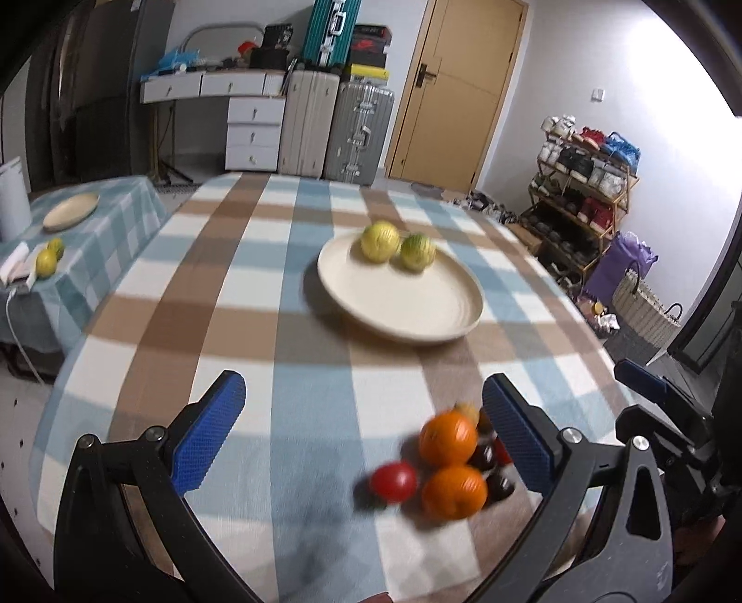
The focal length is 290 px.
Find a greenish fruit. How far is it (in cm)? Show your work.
Location: (418, 252)
Endpoints: (408, 270), (425, 236)
Size in pixels = sqrt((425 - 408)^2 + (270 - 236)^2) = 38 px
Physical size: about 5.0 cm
Depth = focal length * physical size / size in pixels = 290 * 5.0 / 38 = 38.2 cm
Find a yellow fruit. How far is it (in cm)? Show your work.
Location: (379, 241)
Endpoints: (364, 256), (395, 226)
Size in pixels = sqrt((395 - 364)^2 + (256 - 226)^2) = 43 px
Physical size: about 5.7 cm
Depth = focal length * physical size / size in pixels = 290 * 5.7 / 43 = 38.4 cm
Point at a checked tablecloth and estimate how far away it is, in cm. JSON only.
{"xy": [278, 297], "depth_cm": 28.9}
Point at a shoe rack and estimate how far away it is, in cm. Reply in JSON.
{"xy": [580, 195], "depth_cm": 134.2}
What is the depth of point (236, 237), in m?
0.361
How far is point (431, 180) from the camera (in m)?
2.643
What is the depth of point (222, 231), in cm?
36.5
